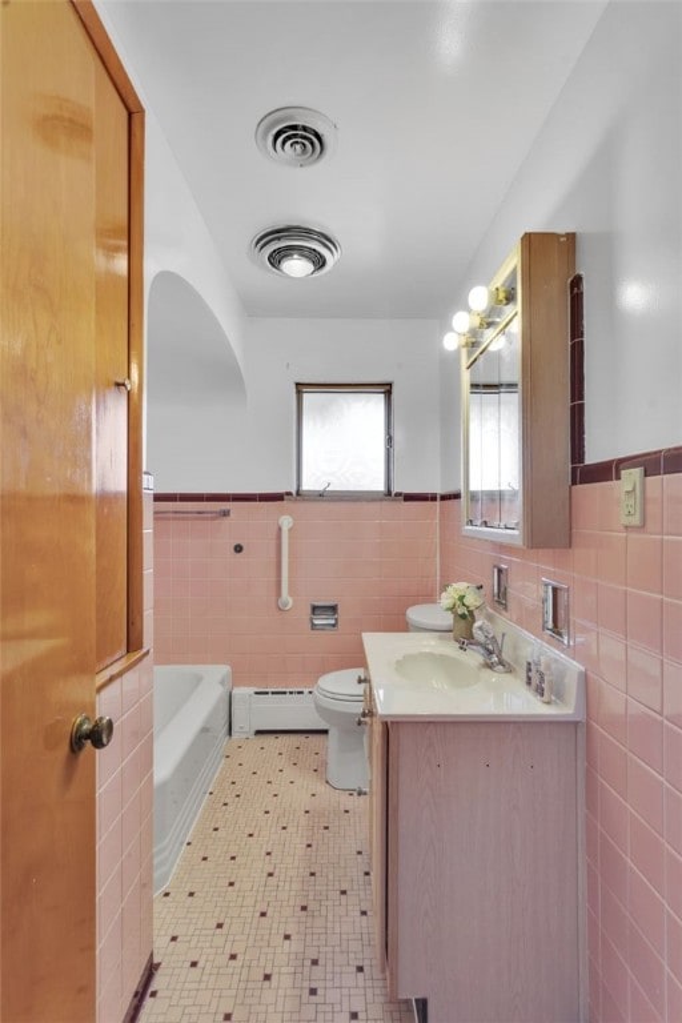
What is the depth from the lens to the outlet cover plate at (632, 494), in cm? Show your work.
Edge pixels: (632, 468), (631, 528)
True size across the line of sight ≈ 12.0 cm
Size in the image = √((632 − 631)² + (528 − 468)²) = 60 px
Focal length ≈ 480 px
Distance = focal length × true size ÷ size in the image = 480 × 12.0 ÷ 60 = 96.0 cm
